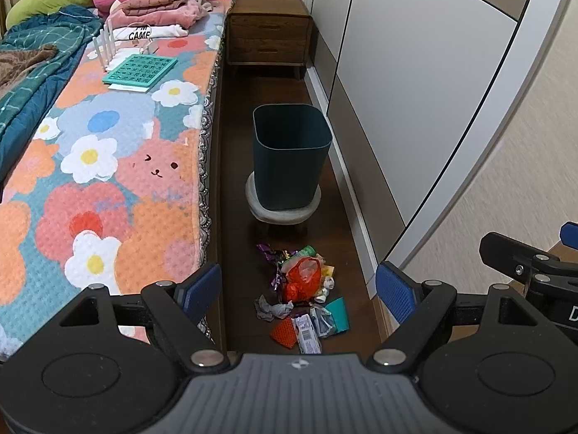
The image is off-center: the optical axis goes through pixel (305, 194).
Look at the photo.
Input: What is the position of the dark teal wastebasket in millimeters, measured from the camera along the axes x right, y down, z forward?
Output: (-26, -106, 827)
